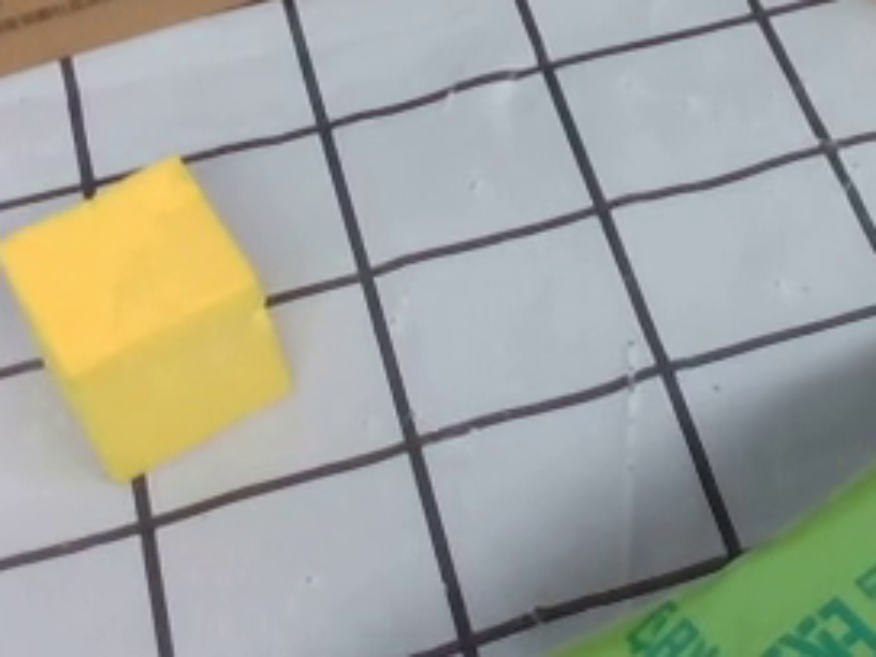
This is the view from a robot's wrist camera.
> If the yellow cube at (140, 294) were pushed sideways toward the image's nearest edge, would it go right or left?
left
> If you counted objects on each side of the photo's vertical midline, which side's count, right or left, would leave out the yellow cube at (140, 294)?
right
